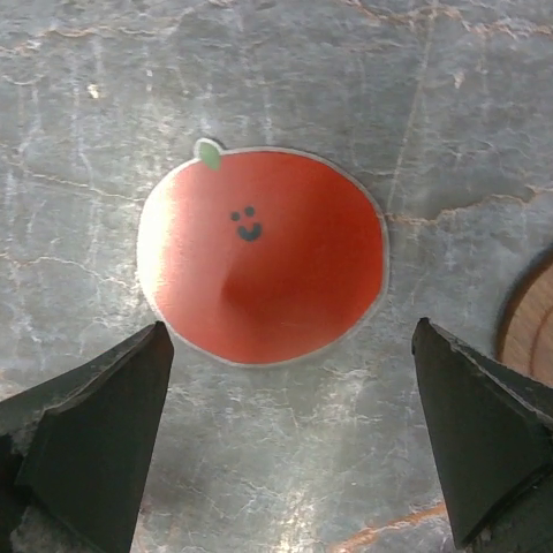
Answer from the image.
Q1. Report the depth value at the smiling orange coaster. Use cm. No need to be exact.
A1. 17 centimetres

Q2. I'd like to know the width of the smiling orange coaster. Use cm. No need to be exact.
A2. 9 centimetres

